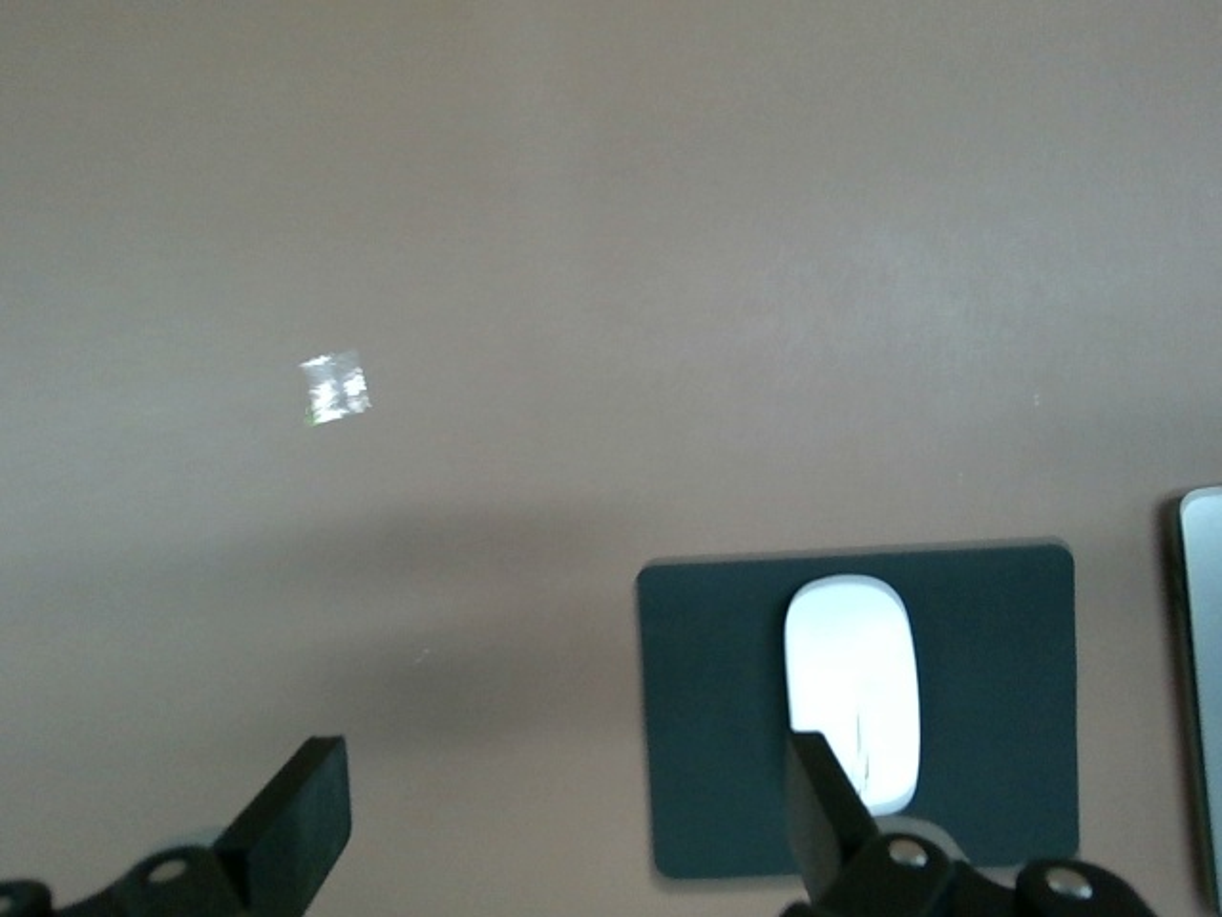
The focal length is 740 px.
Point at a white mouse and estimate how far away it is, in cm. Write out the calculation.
Location: (850, 660)
Edge pixels: (790, 701), (917, 690)
Span in pixels = sqrt((917 - 790)^2 + (701 - 690)^2) = 127 px
Physical span ≈ 5.9 cm
Distance = focal length * physical span / span in pixels = 740 * 5.9 / 127 = 34.4 cm
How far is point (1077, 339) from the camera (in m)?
0.34
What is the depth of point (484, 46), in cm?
34.2
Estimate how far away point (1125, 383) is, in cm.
34.4
